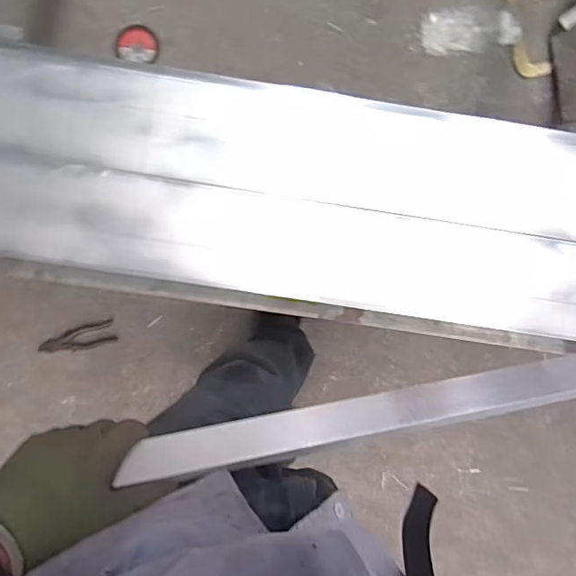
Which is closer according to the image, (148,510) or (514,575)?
(148,510)

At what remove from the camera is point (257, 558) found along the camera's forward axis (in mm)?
322

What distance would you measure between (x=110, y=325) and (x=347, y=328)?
58.8cm

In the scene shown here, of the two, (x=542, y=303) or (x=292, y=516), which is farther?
(x=542, y=303)

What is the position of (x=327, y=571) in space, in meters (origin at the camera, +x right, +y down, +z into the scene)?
(0.023, 0.164, 0.299)

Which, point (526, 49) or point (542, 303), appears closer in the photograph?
point (542, 303)

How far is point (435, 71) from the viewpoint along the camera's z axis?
1249mm

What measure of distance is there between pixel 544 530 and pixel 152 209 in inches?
50.38

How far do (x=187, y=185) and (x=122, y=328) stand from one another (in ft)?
2.049

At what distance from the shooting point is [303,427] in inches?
20.37

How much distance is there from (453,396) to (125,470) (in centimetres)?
33.1

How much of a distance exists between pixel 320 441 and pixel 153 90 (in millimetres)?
569

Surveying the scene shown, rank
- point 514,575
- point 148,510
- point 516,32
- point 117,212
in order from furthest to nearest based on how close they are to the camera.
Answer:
point 514,575 > point 516,32 > point 117,212 > point 148,510

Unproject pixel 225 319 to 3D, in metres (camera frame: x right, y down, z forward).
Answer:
(-0.154, 0.079, 1.270)

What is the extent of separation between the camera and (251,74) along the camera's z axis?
4.031 feet

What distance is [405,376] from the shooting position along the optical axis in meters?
1.276

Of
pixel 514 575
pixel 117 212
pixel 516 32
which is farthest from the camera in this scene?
pixel 514 575

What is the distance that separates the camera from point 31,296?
4.039 feet

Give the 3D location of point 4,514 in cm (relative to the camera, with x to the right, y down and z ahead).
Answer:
(-21.6, 17.2, 39.6)

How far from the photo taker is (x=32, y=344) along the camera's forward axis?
1.259 metres

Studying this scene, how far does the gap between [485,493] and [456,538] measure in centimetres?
13.7

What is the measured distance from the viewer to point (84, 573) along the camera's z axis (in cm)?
38.3

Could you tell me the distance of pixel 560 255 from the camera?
2.523ft
